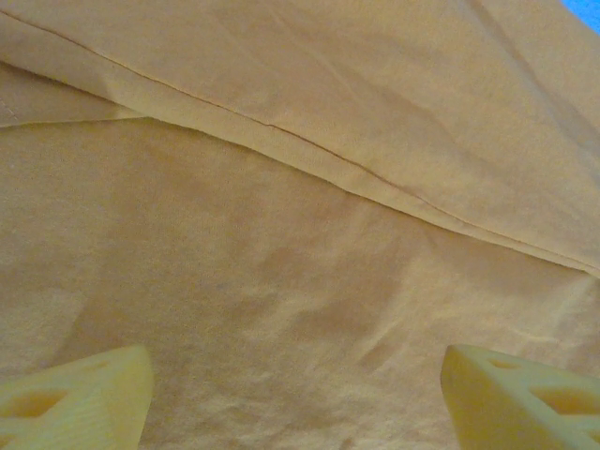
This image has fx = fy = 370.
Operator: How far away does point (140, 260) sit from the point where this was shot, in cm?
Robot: About 12.2 centimetres.
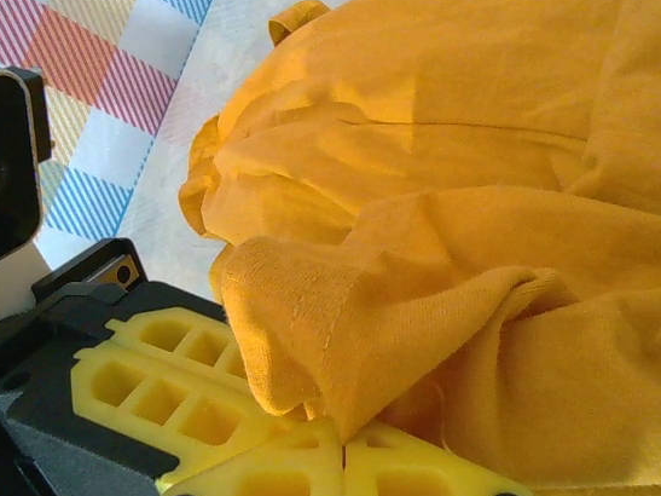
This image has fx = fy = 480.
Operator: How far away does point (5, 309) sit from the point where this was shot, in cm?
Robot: About 12.3 centimetres.
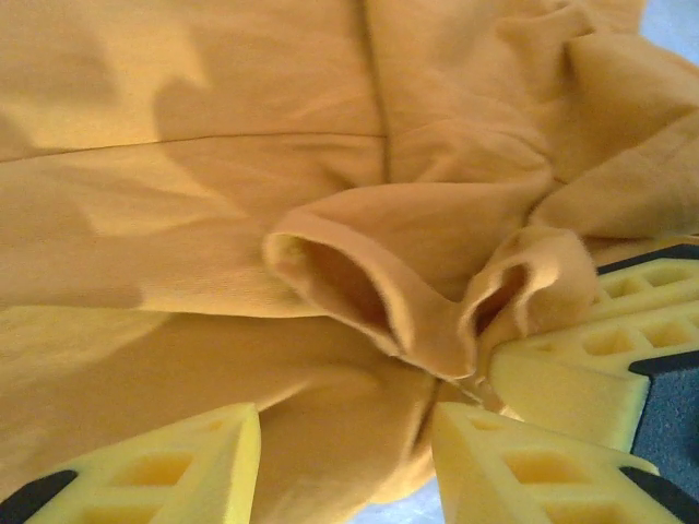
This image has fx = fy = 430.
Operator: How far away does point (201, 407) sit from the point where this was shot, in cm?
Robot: About 11.5 centimetres.
